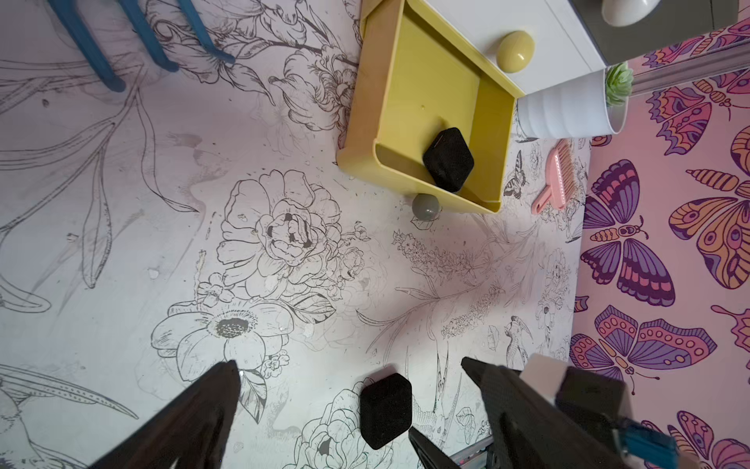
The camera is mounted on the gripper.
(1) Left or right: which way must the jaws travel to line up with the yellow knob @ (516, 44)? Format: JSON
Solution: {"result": "right"}
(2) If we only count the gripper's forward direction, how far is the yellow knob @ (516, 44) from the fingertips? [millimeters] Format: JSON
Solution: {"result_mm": 195}
